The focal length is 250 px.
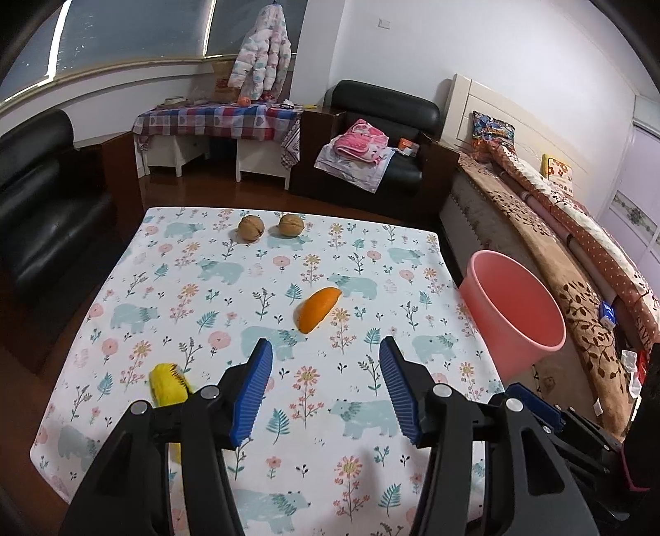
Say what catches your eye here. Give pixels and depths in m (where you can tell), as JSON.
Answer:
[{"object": "checked-cloth side table", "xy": [215, 124], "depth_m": 1.249}, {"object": "crumpled yellow wrapper", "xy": [167, 386], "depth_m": 0.165}, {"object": "orange peel", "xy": [318, 309], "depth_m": 0.263}, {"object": "bed", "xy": [557, 231]}, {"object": "floral-cloth table", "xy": [371, 248], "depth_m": 0.390}, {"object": "bin", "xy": [516, 313], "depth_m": 0.411}]

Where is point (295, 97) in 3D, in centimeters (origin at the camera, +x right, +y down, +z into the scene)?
(-25.6, -141.4, 160.0)

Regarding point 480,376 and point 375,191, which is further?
point 375,191

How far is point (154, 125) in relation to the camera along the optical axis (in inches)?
48.98

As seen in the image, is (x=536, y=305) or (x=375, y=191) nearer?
(x=536, y=305)

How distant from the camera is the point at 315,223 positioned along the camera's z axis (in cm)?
40.0

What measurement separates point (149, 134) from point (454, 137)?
2.27 meters

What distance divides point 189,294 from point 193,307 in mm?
22

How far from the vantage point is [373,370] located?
0.792ft

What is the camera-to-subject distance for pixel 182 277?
281mm

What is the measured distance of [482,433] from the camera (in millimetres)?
63

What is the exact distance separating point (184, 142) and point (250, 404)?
6.595 feet

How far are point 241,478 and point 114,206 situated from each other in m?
1.09

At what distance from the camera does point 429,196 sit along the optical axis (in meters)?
1.34

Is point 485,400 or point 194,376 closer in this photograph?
point 194,376

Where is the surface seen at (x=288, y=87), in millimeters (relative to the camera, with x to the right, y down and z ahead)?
(-315, -1521, 1570)

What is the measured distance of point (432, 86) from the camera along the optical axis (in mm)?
1428

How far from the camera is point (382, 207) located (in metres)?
1.44
